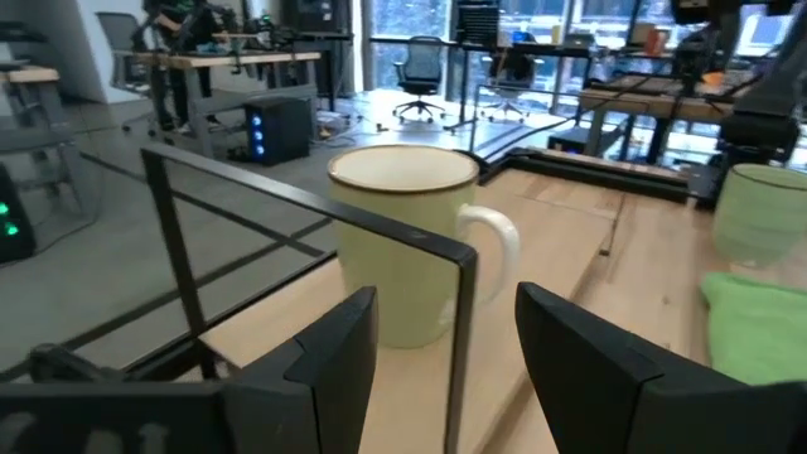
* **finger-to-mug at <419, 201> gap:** 122 mm.
